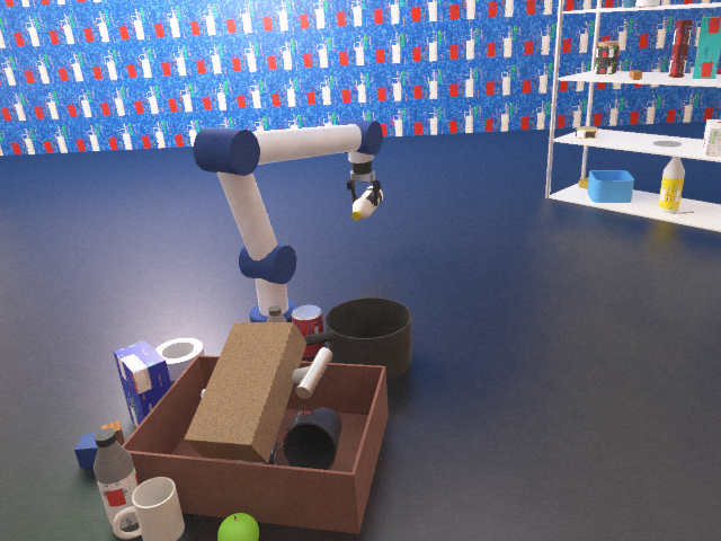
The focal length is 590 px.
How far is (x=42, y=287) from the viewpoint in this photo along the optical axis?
1918 mm

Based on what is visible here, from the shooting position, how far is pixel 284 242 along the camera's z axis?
85.36 inches

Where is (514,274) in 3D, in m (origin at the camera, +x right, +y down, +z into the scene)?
(0.467, 0.012, 1.802)

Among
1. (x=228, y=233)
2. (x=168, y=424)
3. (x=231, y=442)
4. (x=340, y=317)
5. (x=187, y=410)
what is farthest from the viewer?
(x=228, y=233)

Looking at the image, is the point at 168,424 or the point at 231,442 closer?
the point at 231,442

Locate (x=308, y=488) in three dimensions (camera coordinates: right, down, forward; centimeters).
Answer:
(-8.2, 34.0, 92.4)

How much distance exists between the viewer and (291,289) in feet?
5.903

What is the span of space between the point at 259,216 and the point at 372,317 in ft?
1.210

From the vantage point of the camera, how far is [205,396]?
1.015 metres

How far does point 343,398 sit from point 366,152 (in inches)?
33.55

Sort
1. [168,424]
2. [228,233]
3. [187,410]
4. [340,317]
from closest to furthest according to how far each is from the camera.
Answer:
[168,424] → [187,410] → [340,317] → [228,233]

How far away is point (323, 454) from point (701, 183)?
2258 mm

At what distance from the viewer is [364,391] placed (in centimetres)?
119.1

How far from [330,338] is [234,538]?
500 millimetres

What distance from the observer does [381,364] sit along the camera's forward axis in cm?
130.4

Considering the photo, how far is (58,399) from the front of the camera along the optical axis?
1.334 m

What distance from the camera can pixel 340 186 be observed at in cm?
282.4

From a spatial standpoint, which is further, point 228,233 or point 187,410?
point 228,233

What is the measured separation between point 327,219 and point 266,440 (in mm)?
1502

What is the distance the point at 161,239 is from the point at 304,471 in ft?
5.207

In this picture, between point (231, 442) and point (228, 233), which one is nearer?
point (231, 442)

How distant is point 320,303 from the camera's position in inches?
66.81

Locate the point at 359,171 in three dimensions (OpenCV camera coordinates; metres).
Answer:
(-0.002, -0.307, 1.849)
